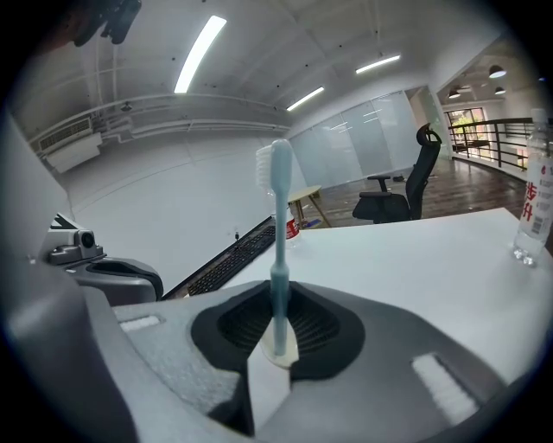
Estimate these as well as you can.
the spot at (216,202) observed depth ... 8 ft
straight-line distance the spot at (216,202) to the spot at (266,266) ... 8 ft
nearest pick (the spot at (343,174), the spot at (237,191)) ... the spot at (237,191)
